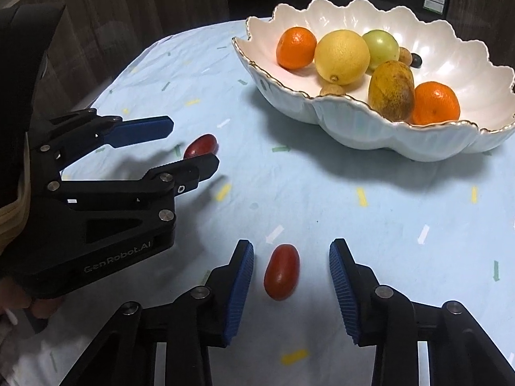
Question: If a push sent the brighter red oval tomato at [283, 267] sliding toward the green fruit at [383, 45], which direction would it head from the camera's viewpoint, right or left?
Answer: right

Question: To centre the lemon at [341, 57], which direction would be productive to pan, left or right?
Answer: right

Question: Would the centre of the photo get closer to the green fruit at [383, 45] if the green fruit at [383, 45] were nudged slightly leftward?
Answer: yes

Question: Would the lens need a longer focus distance for the lemon than for the brighter red oval tomato at [283, 267]?
Answer: yes

Question: If a torch held at the camera lights two identical objects, which ends up lit more strongly, the brighter red oval tomato at [283, 267] or the lemon?
Answer: the brighter red oval tomato

